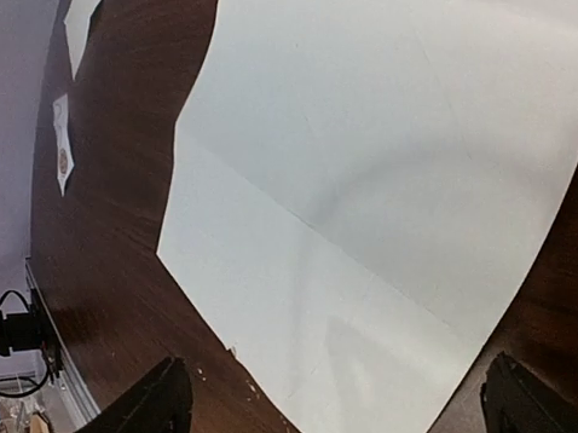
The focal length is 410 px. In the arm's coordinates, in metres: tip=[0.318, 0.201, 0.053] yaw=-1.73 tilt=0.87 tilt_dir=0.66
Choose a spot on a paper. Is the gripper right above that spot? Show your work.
Paper: at (388, 114)
Where the gripper would land: (419, 347)
Offset right in the image ≈ -0.008 m
Offset up in the image ≈ 0.077 m
Image right, in the arm's axes = (cos(yaw), sin(yaw)) = (cos(-1.73), sin(-1.73)) = (-0.159, -0.987)
Image up, in the arm's axes = (-sin(yaw), cos(yaw)) = (0.987, -0.159)
Move = offset right × image right + offset up × image up = -0.008 × (-0.159, -0.987) + 0.077 × (0.987, -0.159) = (0.077, -0.004) m
New position = tip + move = (0.318, 0.201) + (0.077, -0.004) = (0.395, 0.197) m
Distance to move = √(0.077² + (-0.004)²) = 0.077 m
Lined up (within 0.02 m)? 0.077 ≥ 0.02, so no
